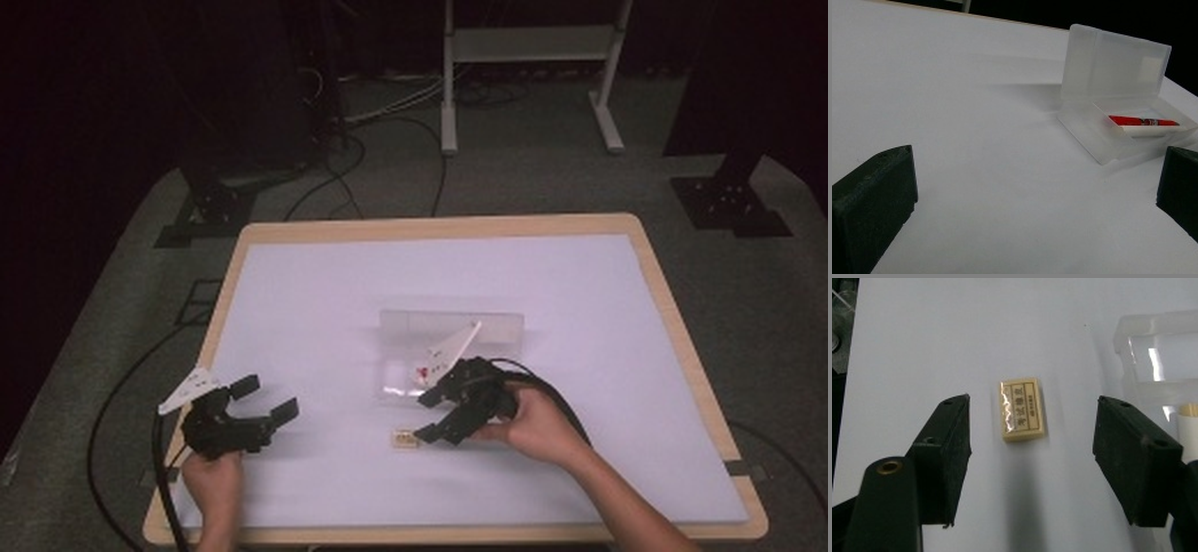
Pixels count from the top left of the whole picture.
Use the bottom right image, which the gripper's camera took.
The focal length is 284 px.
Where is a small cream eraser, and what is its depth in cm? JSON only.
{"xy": [1024, 409], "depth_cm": 15.4}
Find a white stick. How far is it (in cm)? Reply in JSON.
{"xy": [1193, 431], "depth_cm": 14.1}
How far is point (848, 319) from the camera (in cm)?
106.5
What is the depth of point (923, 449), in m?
0.070
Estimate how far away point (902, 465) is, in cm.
6.7
